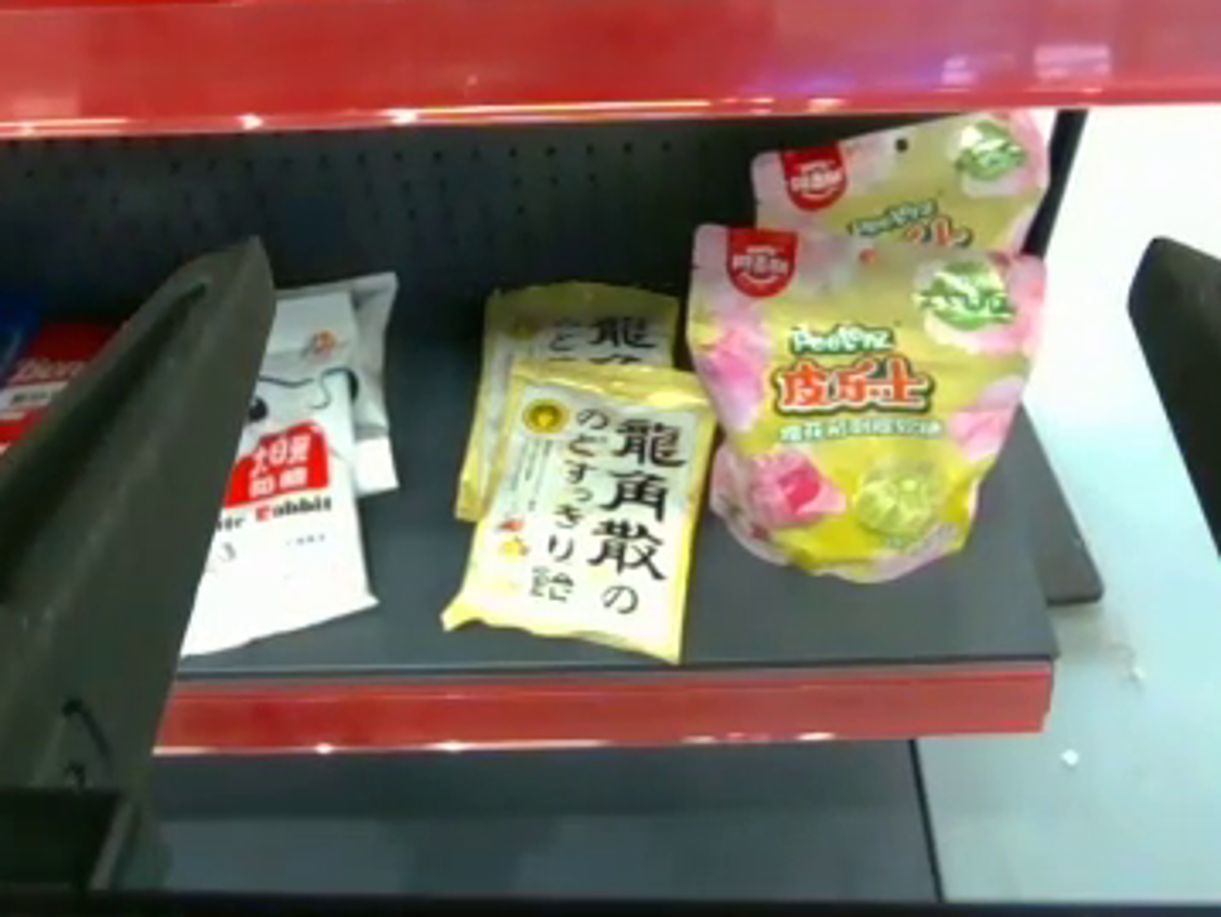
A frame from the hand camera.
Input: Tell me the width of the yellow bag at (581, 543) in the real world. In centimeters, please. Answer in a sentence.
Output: The width of the yellow bag at (581, 543) is 11.9 cm.
